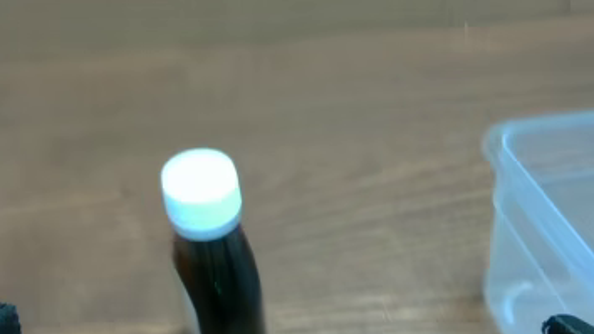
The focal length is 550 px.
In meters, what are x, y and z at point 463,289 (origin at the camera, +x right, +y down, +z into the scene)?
(0.091, 0.067, 0.304)

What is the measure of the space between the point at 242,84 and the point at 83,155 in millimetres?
162

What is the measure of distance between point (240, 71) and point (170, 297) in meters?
0.29

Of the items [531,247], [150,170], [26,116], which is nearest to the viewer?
[531,247]

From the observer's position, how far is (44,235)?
0.35 metres

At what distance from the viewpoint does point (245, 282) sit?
0.22m

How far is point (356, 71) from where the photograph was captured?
526 mm

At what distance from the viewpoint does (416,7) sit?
59.8cm

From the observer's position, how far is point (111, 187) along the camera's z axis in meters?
0.39

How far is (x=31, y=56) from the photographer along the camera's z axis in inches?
22.89

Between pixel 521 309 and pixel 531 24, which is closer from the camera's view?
pixel 521 309

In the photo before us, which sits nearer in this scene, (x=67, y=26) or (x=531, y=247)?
(x=531, y=247)

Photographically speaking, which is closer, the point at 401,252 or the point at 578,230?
the point at 578,230

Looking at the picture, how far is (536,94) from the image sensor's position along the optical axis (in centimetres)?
47.4

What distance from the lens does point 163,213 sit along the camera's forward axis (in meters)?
0.36

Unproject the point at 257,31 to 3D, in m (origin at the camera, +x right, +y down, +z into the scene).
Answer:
(-0.044, -0.150, 0.593)

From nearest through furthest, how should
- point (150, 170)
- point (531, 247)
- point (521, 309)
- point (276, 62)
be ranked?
point (531, 247) → point (521, 309) → point (150, 170) → point (276, 62)

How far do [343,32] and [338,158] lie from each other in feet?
0.80

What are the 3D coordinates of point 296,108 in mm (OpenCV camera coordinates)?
(-1, -51, 473)

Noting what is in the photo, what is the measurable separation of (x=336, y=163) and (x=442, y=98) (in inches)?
5.25

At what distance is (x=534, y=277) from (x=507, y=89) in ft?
0.94

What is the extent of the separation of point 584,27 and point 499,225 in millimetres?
430

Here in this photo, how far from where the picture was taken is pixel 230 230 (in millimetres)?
212
